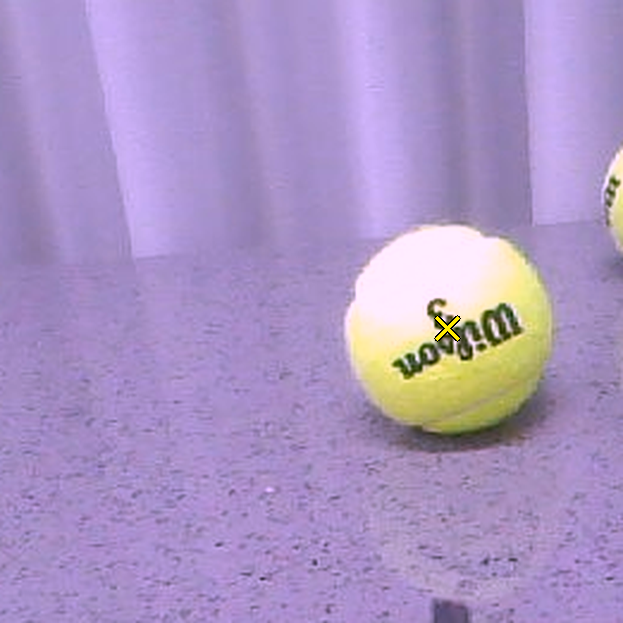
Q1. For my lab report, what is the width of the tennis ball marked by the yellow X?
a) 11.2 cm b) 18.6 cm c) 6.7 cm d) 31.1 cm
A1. c

